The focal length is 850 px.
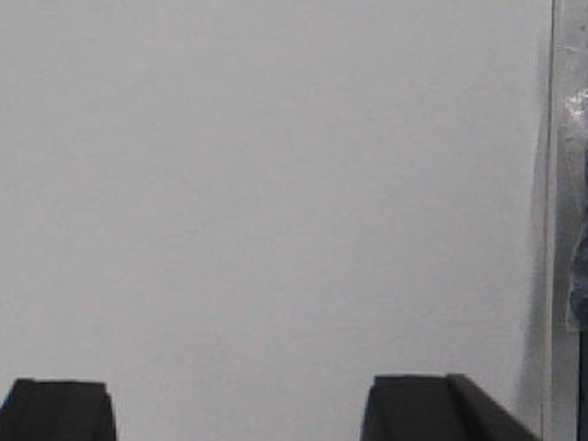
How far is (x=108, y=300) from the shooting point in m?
0.700

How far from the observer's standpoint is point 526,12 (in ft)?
2.283

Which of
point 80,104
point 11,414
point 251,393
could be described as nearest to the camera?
point 11,414

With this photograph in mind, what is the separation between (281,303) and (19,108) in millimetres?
265

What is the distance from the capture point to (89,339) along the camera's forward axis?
70.4 cm

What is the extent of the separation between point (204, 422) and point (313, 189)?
217 millimetres

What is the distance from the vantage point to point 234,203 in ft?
2.287

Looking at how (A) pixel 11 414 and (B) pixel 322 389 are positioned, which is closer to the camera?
(A) pixel 11 414

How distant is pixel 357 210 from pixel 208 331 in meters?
0.159

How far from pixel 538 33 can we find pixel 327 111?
17.8 centimetres

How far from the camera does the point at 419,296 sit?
72.1 cm

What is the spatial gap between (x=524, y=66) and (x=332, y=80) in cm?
15.4

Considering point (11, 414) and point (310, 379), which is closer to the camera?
point (11, 414)

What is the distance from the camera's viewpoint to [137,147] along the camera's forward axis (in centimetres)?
68.4

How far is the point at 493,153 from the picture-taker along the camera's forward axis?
70.9 centimetres

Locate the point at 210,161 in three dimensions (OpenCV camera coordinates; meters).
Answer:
(-0.068, -0.047, 0.691)

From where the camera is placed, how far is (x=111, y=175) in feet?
2.249

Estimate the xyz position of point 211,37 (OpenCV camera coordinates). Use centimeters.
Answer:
(-6.5, -14.6, 67.7)

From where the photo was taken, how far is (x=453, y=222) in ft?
2.344

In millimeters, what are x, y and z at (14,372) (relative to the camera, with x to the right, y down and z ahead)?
(-232, 127, 704)

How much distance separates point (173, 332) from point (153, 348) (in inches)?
0.86

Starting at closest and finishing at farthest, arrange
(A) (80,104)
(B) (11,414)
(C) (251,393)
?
(B) (11,414), (A) (80,104), (C) (251,393)

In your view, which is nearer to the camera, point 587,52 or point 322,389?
point 587,52
